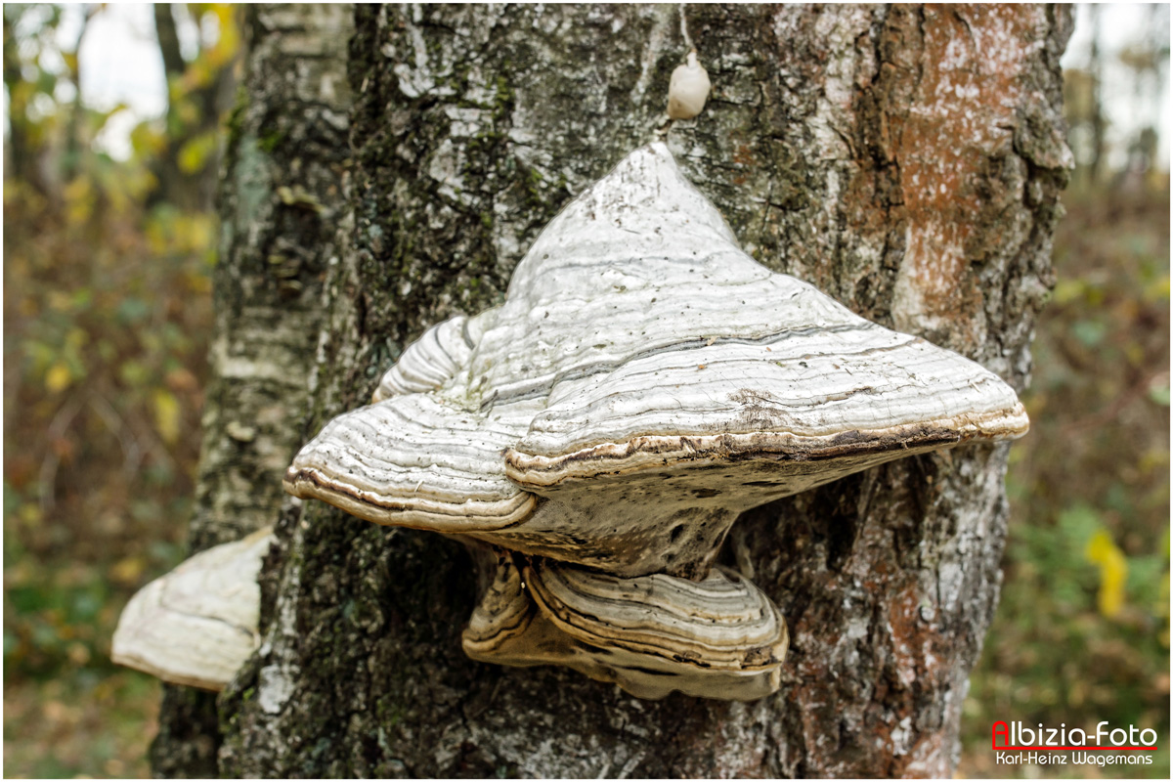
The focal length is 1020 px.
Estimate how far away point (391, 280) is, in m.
0.438
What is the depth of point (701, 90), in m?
0.412
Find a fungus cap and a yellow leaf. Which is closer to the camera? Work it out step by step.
Fungus cap: at (643, 395), depth ≈ 32.5 cm
Yellow leaf: at (1108, 572), depth ≈ 70.0 cm
Depths: 32.5 < 70.0
Answer: fungus cap
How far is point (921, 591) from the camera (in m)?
0.435
